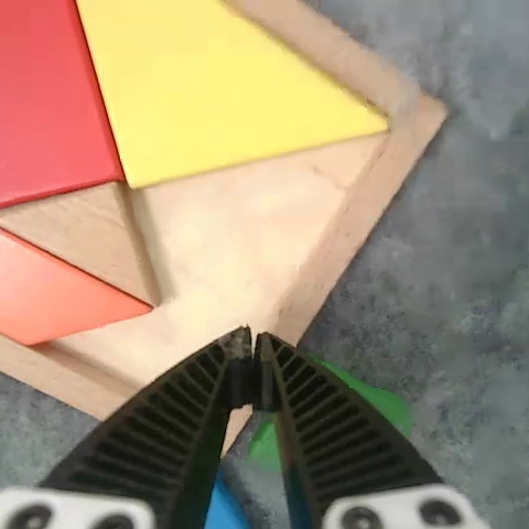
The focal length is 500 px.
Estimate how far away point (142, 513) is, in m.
0.07
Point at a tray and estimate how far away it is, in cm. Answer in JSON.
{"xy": [367, 187], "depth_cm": 13.4}
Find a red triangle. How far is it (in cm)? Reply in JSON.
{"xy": [9, 110], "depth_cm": 12.3}
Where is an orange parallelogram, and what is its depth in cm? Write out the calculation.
Position in the image: (20, 287)
Endpoints: (6, 335), (47, 253)
Size in the image = sqrt((47 - 6)**2 + (335 - 253)**2) = 92 px
Real size ~ 2.6 cm
Depth = focal length * real size / size in the image = 500 * 2.6 / 92 = 14.1 cm
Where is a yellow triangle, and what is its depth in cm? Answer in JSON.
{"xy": [214, 99], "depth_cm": 12.7}
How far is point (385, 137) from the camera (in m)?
0.14
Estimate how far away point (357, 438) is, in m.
0.09
